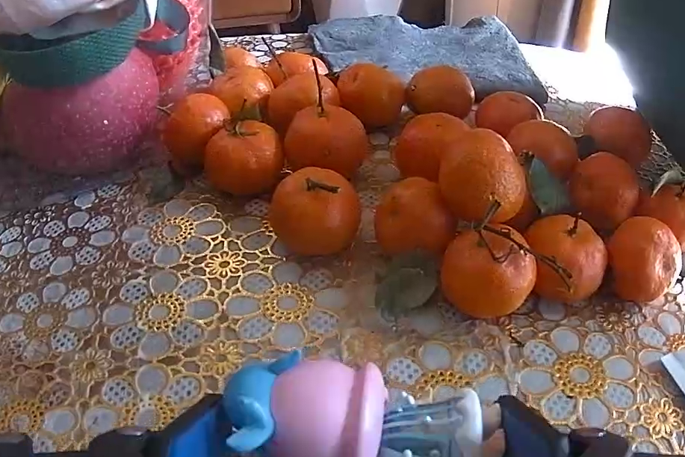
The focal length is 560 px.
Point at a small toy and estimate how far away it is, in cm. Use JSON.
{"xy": [323, 419], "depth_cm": 12.5}
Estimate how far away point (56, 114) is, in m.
0.219
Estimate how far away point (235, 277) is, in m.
0.212
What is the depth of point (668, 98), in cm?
23.1
